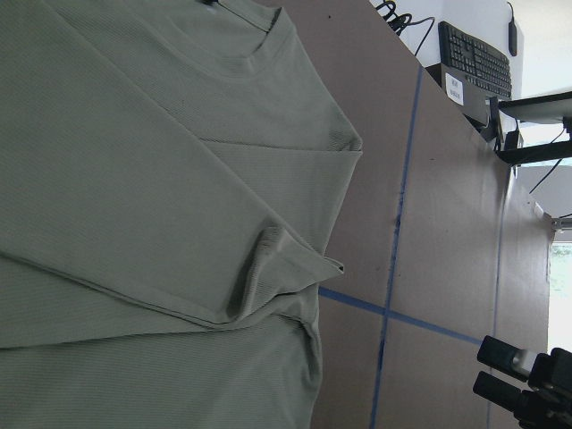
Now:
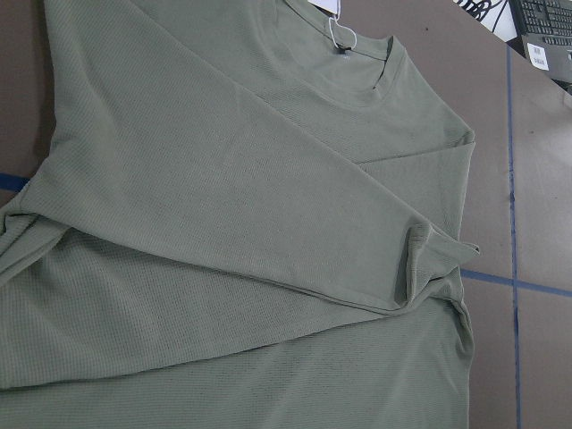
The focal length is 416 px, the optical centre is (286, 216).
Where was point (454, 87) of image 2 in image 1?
[350, 88]
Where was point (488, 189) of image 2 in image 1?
[372, 207]
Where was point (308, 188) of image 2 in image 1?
[122, 153]
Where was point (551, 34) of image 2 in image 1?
[475, 75]
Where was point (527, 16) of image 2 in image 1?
[454, 51]
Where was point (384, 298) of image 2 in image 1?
[212, 308]
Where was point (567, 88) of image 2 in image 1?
[480, 128]
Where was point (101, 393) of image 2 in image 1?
out of view
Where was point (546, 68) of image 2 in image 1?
[461, 103]
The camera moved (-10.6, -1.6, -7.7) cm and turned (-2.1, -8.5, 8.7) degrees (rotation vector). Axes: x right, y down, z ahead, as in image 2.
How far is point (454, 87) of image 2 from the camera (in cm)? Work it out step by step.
Same point in image 1: (350, 88)
Lens distortion: small
Corrected for the turn = (350, 88) rotated by (2.1, 8.5, -8.7) degrees = (394, 53)
Parallax in x = 394 - 454 = -60 px
Pixels from centre = 394 - 286 = 108 px
Depth = (focal length × move right - pixels from centre × move ahead) / parallax = (416 × (-10.6) - 108 × (-7.7)) / (-60) = (-4409.6 - (-831.6)) / (-60) = -3578 / (-60) = 59.6 cm
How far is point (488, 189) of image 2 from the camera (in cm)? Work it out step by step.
Same point in image 1: (372, 207)
Lens distortion: small
Corrected for the turn = (372, 207) rotated by (2.1, 8.5, -8.7) degrees = (435, 173)
Parallax in x = 435 - 488 = -53 px
Pixels from centre = 435 - 286 = 149 px
Depth = (focal length × move right - pixels from centre × move ahead) / parallax = (416 × (-10.6) - 149 × (-7.7)) / (-53) = (-4409.6 - (-1147.3)) / (-53) = -3262.3 / (-53) = 61.6 cm
